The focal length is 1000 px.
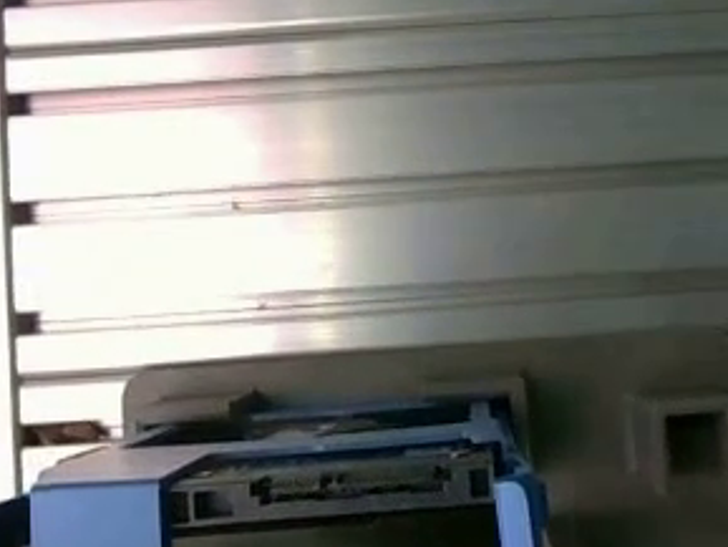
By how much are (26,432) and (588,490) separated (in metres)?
0.204

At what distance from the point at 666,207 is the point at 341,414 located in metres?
0.137

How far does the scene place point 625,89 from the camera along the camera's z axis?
13.95 inches

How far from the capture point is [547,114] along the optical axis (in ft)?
1.172

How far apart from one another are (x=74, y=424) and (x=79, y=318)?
0.038 metres

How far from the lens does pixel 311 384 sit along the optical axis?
362 mm

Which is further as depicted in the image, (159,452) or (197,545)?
(159,452)

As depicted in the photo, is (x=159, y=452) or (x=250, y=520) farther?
(x=159, y=452)

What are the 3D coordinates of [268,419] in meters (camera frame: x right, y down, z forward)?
(-0.030, 0.048, 0.335)

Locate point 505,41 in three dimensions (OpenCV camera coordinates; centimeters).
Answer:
(5.2, -8.5, 35.9)

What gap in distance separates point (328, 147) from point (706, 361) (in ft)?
0.515

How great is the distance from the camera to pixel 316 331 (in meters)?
0.366

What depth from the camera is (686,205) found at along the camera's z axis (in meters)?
0.352

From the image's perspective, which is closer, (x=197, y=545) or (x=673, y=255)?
(x=197, y=545)

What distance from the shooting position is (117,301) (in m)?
0.374

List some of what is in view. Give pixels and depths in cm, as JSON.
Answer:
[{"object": "grey holder", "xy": [671, 419], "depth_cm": 33.4}]

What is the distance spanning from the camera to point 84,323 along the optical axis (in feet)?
1.235

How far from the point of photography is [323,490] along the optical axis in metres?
0.211
